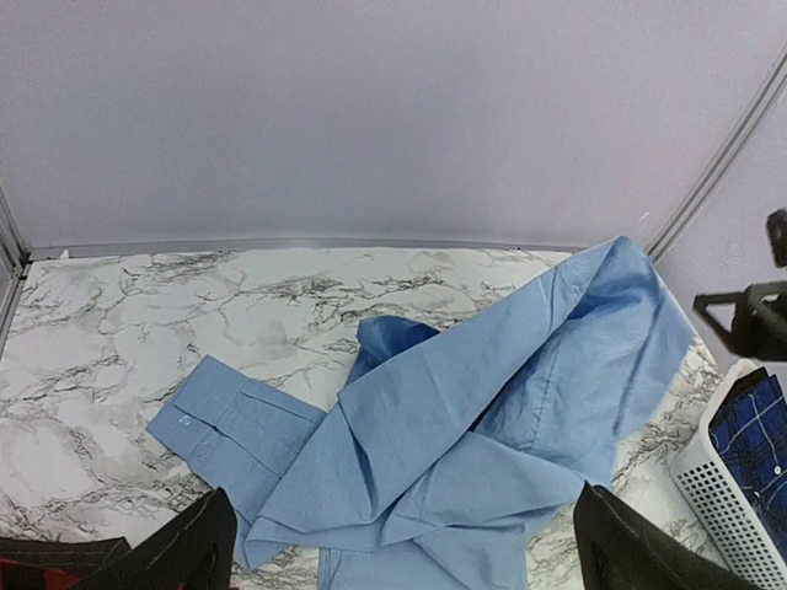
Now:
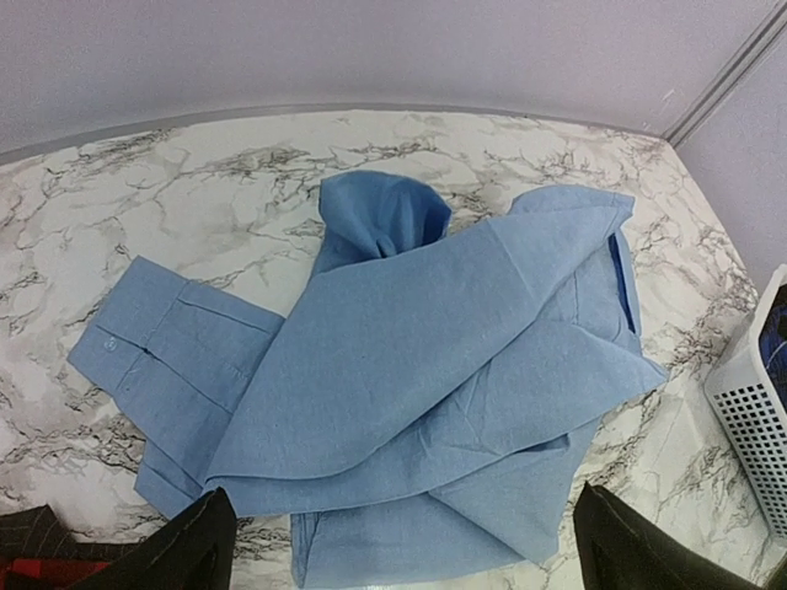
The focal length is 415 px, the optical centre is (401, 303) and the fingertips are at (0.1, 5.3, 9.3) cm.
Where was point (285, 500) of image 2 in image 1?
[317, 544]
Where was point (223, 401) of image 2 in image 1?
[277, 470]
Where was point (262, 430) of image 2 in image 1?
[305, 490]
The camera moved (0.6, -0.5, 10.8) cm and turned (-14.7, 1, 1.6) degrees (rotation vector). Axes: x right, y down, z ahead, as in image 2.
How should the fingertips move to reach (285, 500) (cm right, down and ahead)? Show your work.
Same point in image 1: (317, 544)
Lens distortion: too large to triangulate
Depth: about 21.4 cm
Right of the camera: about -6.6 cm
Down from the camera: about 11.4 cm
Offset = (right, down, depth) - fingertips = (-6.6, 11.4, 21.4) - (0.1, 5.3, 9.3) = (-6.7, 6.1, 12.1) cm
Would the fingertips close on that exact spot? no
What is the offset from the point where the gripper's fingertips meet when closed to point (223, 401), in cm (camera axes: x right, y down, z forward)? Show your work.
Same point in image 1: (277, 470)
Lens distortion: noticeable, but triangulation still works here
With the camera's turn undone = (277, 470) rotated by (14.7, -1, -1.6) degrees = (281, 359)
Parallax in x = 281 - 223 = 58 px
Pixels from centre = 281 - 401 = -120 px
Depth = (focal length * move right - pixels from centre * move ahead) / parallax = (415 * 0.6 - (-120) * 10.8) / 58 = (249 - (-1296)) / 58 = 1545 / 58 = 26.6 cm
Right of the camera: about -12.5 cm
Down from the camera: about 6.9 cm
Offset = (right, down, depth) - fingertips = (-12.5, 6.9, 26.6) - (0.1, 5.3, 9.3) = (-12.6, 1.6, 17.3) cm
Would the fingertips close on that exact spot? no
